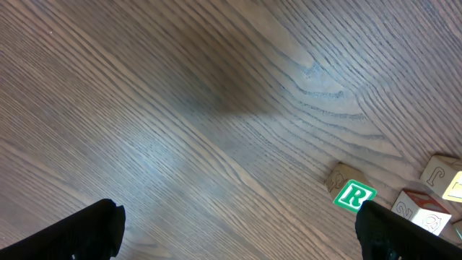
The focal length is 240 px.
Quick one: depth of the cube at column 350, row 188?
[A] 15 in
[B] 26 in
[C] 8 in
C
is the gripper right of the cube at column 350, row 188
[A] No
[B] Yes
A
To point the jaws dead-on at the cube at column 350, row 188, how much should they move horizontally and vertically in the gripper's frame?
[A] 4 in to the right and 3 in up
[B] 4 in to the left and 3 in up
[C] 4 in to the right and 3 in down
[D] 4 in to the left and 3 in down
C
